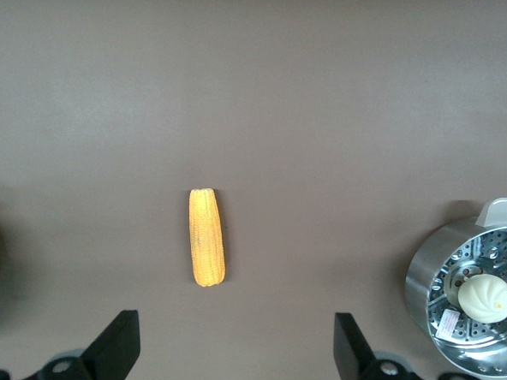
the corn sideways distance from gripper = 72 mm left
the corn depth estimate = 503 mm
